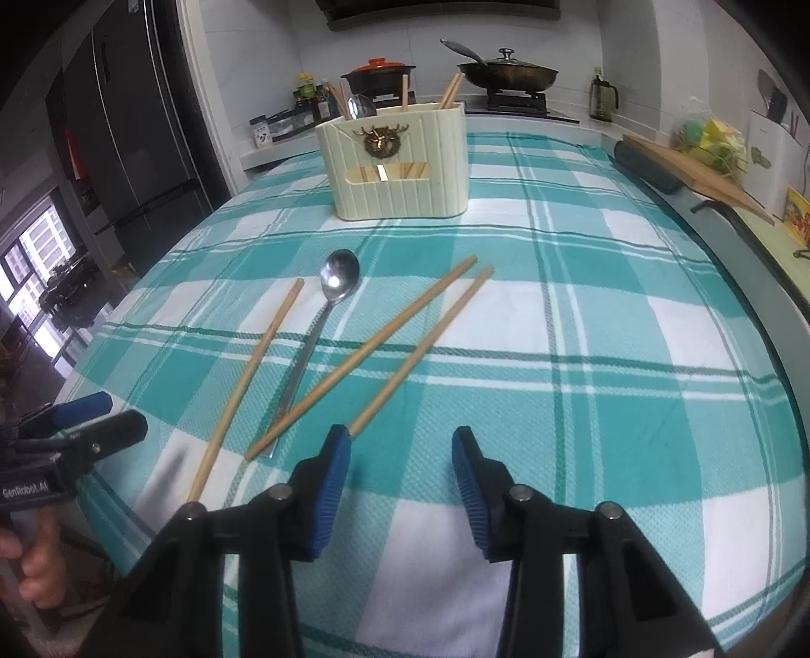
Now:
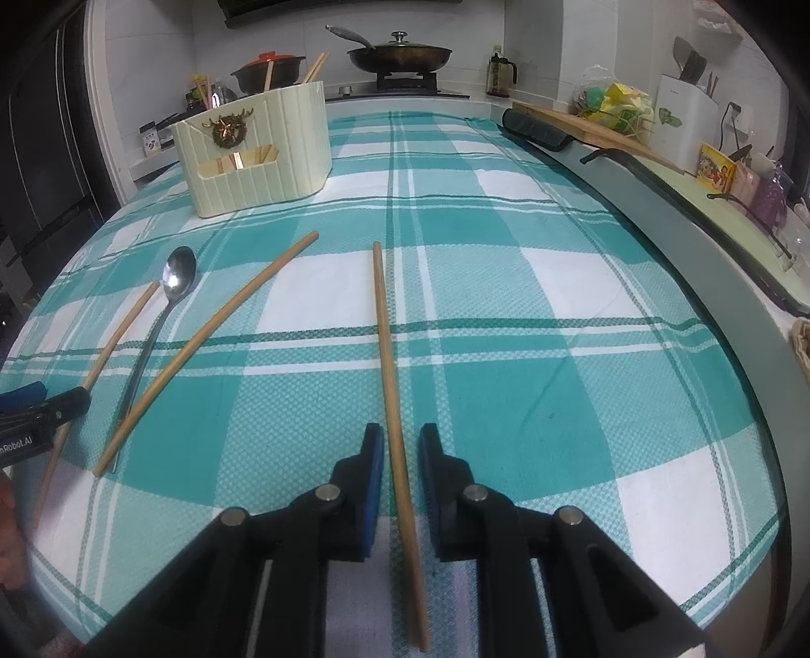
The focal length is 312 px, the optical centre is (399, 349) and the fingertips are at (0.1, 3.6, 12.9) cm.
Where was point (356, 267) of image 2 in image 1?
[519, 297]
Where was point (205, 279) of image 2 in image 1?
[366, 283]
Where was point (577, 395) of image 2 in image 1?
[684, 429]
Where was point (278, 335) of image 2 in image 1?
[457, 350]
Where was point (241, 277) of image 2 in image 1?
[406, 288]
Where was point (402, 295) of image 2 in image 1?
[560, 329]
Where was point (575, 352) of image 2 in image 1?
[685, 395]
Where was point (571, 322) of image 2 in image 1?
[683, 369]
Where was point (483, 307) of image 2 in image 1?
[622, 349]
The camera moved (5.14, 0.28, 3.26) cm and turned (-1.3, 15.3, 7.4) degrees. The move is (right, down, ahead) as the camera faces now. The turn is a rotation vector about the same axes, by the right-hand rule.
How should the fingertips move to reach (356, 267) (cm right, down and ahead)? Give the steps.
Match in image 1: (519, 297)
Lens distortion: too large to triangulate
Depth by eye ~ 20.4 cm
Right of the camera ~ -2.9 cm
Down from the camera ~ -5.6 cm
Offset = (right, down, depth) - fingertips = (-2.9, -5.6, 20.4) - (0.1, 3.6, 12.9) = (-3.0, -9.2, 7.5) cm
Between the fingers? no
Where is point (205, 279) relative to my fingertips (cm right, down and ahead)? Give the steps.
Match in image 1: (366, 283)
Lens distortion: too large to triangulate
Depth by eye ~ 20.7 cm
Right of the camera ~ -15.3 cm
Down from the camera ~ -5.6 cm
Offset = (right, down, depth) - fingertips = (-15.3, -5.6, 20.7) - (0.1, 3.6, 12.9) = (-15.4, -9.2, 7.8) cm
Between the fingers? no
